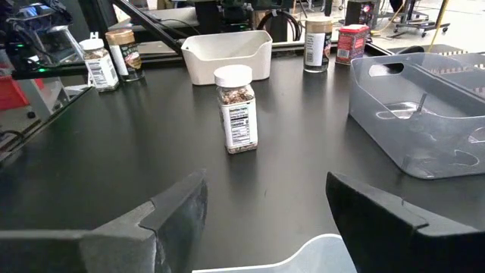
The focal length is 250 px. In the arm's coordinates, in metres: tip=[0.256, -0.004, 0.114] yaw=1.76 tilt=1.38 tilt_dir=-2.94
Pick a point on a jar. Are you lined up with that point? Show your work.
Jar: at (233, 76)
Going straight down, the gripper lands: below the image
Error right in the image ≈ -0.026 m
Error up in the image ≈ 0.193 m
Image right, in the arm's axes = (cos(yaw), sin(yaw)) = (cos(1.76), sin(1.76)) = (-0.188, 0.982)
Image up, in the arm's axes = (-sin(yaw), cos(yaw)) = (-0.982, -0.188)
Move = error right * image right + error up * image up = -0.026 * (-0.188, 0.982) + 0.193 * (-0.982, -0.188) = (-0.185, -0.062) m
Goal = tip + move = (0.256, -0.004) + (-0.185, -0.062) = (0.071, -0.066) m
Distance to move = sqrt((-0.185)^2 + (-0.062)^2) = 0.195 m
Lined up (within 0.02 m)? 0.195 >= 0.02, so no
